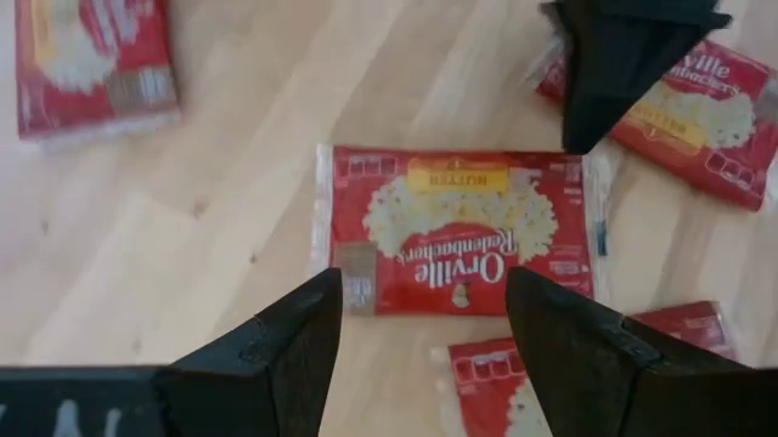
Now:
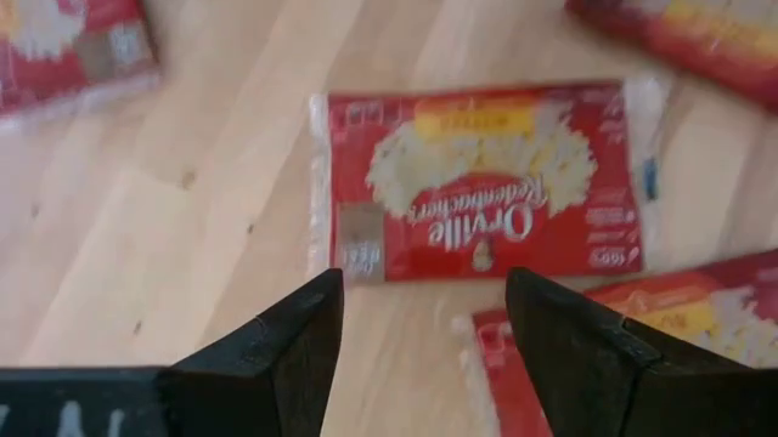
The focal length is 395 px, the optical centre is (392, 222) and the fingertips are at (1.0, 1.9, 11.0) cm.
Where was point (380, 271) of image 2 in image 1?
[371, 305]
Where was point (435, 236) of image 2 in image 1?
[420, 276]
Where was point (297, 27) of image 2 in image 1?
[308, 83]
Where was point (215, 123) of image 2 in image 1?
[228, 161]
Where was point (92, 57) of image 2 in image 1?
[120, 93]
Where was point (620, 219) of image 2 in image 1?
[576, 271]
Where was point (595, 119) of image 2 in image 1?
[558, 185]
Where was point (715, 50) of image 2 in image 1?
[653, 136]
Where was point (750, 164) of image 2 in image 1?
[680, 231]
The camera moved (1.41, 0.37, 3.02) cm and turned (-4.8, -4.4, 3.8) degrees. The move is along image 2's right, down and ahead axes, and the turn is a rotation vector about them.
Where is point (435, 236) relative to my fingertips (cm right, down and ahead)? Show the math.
Same point in image 1: (420, 276)
Lens distortion: small
Corrected for the turn = (420, 276) rotated by (4.8, 4.4, -3.8) degrees = (453, 240)
Shift in x = 453 - 435 = 18 px
Pixels from centre = 453 - 392 = 61 px
Depth = (focal length × move right - pixels from centre × move ahead) / shift = (395 × 1.41 - 61 × 3.02) / 18 = (556.95 - 184.22) / 18 = 372.73 / 18 = 20.7 cm
Right of the camera = (x - centre x) × depth / focal length = (435 - 392) × 20.7 / 395 = 2.3 cm
Down from the camera = (y - centre y) × depth / focal length = (236 - 222) × 20.7 / 395 = 0.7 cm
From the fingertips = (right, down, depth) - fingertips = (2.3, 0.7, 20.7) - (1.0, 1.9, 11.0) = (1.3, -1.2, 9.7) cm
If I closed now, would that point be between the fingertips? no
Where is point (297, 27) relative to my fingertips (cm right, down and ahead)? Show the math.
Same point in image 1: (308, 83)
Lens distortion: small
Corrected for the turn = (308, 83) rotated by (4.8, 4.4, -3.8) degrees = (327, 52)
Shift in x = 327 - 297 = 30 px
Pixels from centre = 327 - 392 = -65 px
Depth = (focal length × move right - pixels from centre × move ahead) / shift = (395 × 1.41 - (-65) × 3.02) / 30 = (556.95 - (-196.3)) / 30 = 753.25 / 30 = 25.1 cm
Right of the camera = (x - centre x) × depth / focal length = (297 - 392) × 25.1 / 395 = -6.0 cm
Down from the camera = (y - centre y) × depth / focal length = (27 - 222) × 25.1 / 395 = -12.4 cm
From the fingertips = (right, down, depth) - fingertips = (-6.0, -12.4, 25.1) - (1.0, 1.9, 11.0) = (-7.0, -14.3, 14.1) cm
If I closed now, would that point be between the fingertips? no
